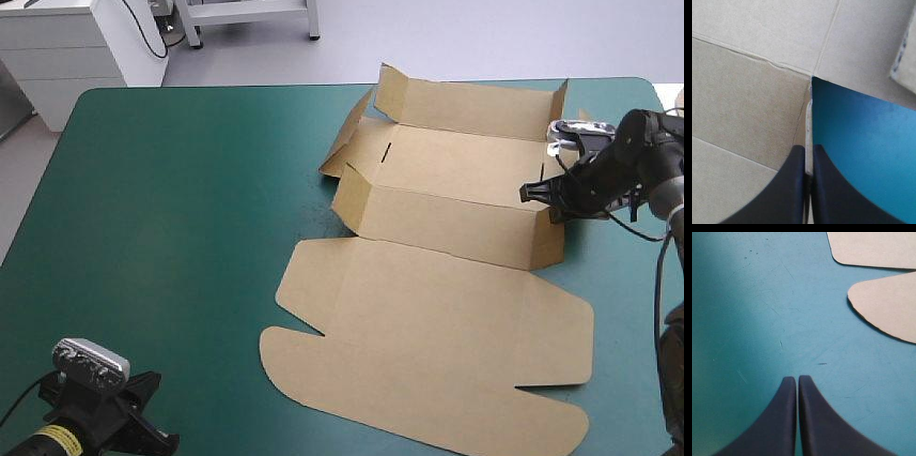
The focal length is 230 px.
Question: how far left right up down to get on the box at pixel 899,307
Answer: right by 12.3 centimetres / up by 0.3 centimetres

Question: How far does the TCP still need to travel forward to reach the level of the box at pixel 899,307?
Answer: 16.4 centimetres

